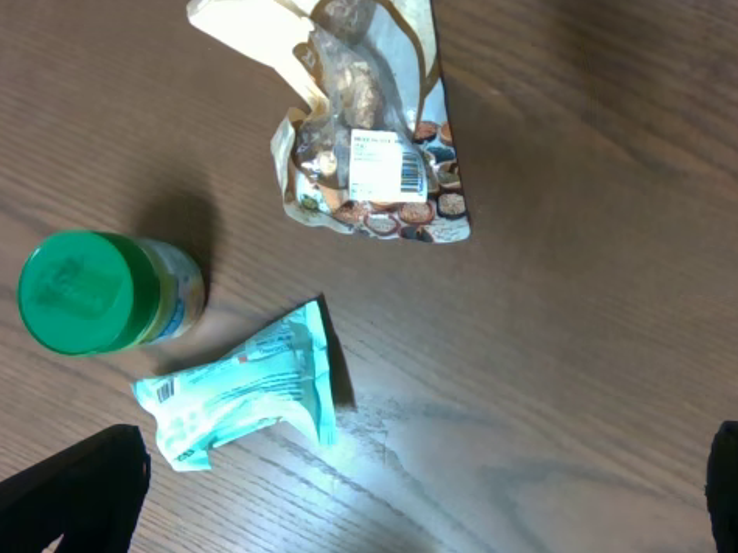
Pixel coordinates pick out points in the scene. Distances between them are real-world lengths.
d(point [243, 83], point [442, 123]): 0.137 metres
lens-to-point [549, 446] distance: 0.308 metres
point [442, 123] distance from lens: 0.315 metres
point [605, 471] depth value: 0.303 metres
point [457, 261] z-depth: 0.319 metres
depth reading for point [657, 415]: 0.299 metres
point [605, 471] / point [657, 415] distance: 0.047 metres
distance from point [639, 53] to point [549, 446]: 0.251 metres
